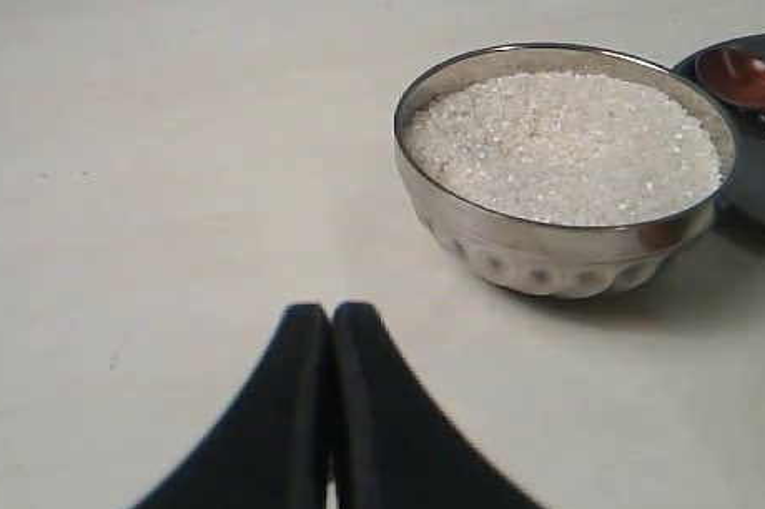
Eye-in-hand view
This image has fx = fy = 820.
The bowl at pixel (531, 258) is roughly 0.125 m across.
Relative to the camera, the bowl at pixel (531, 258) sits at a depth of 0.293 m.
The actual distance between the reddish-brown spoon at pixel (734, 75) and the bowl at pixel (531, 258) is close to 0.231 m.
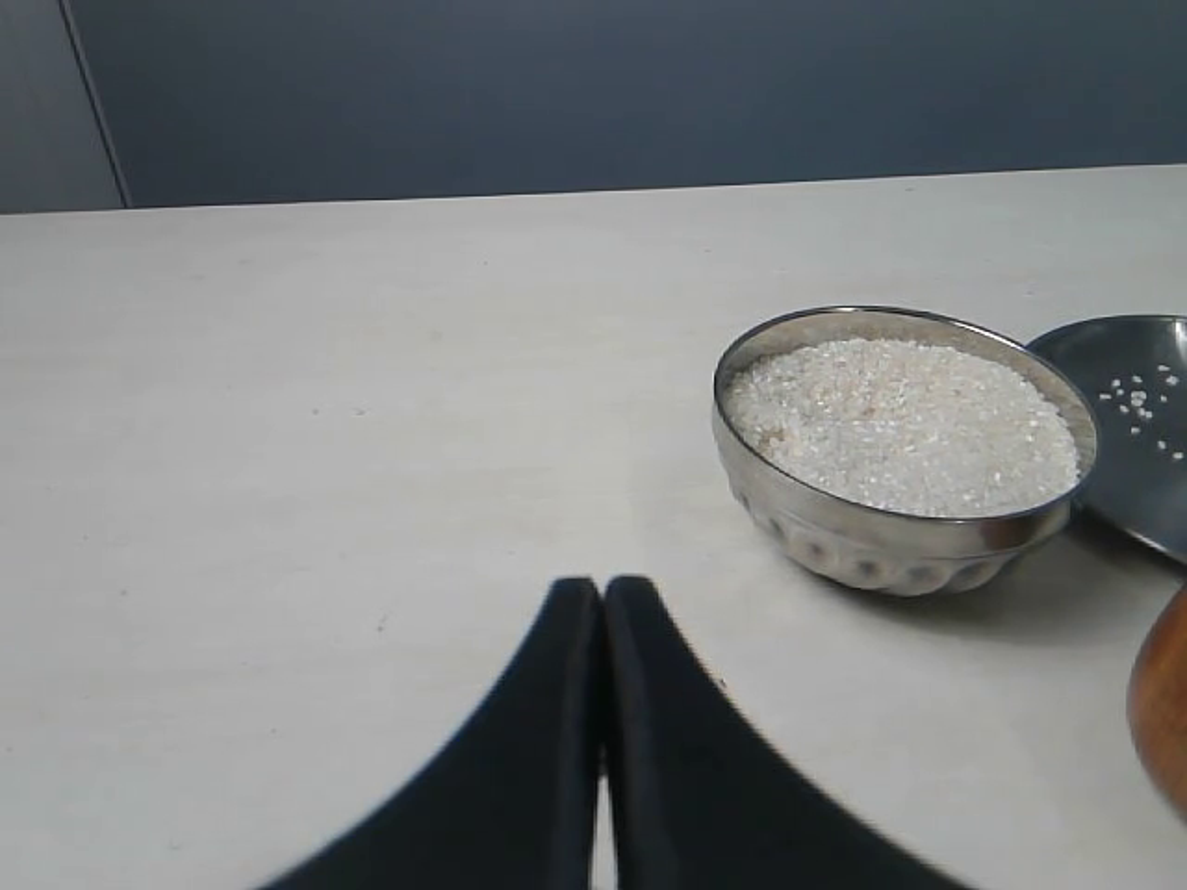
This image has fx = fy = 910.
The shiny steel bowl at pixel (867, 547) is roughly 0.126 m across.
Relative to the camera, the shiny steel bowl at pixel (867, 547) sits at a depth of 0.291 m.
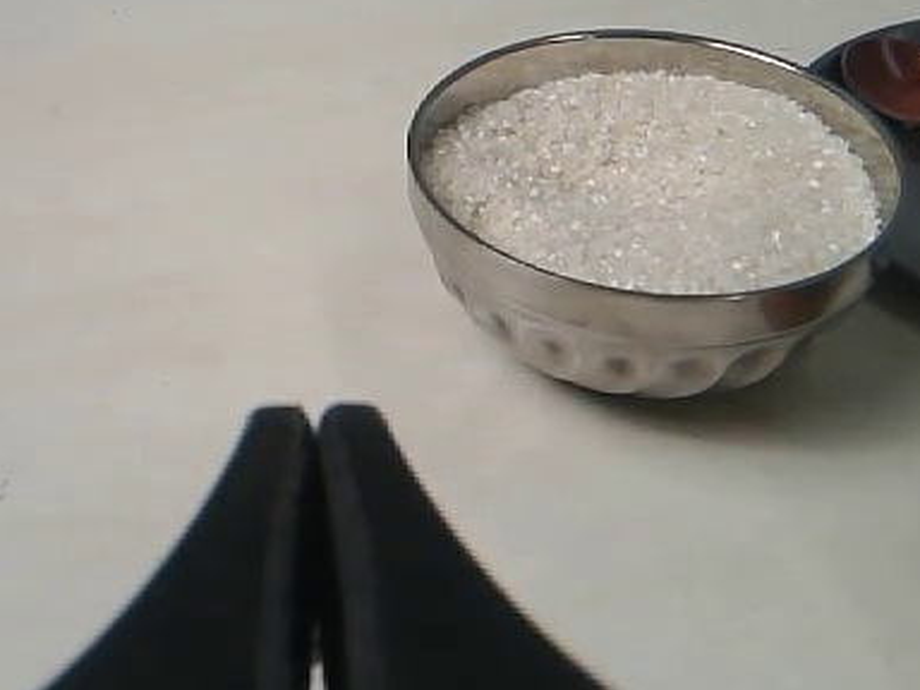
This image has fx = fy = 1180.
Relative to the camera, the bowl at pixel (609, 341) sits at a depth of 0.292 m.
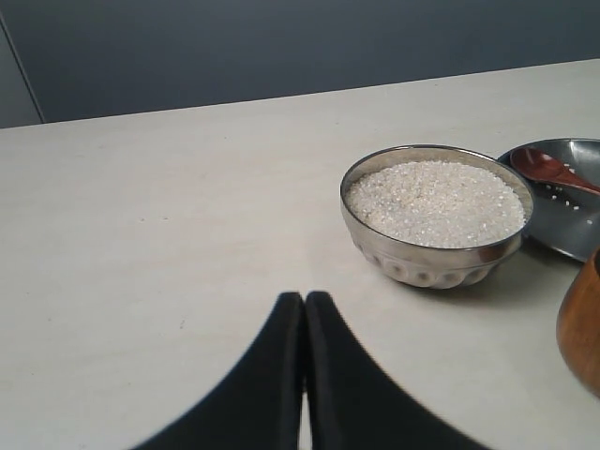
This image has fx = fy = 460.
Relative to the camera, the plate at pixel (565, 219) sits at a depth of 0.398 m.
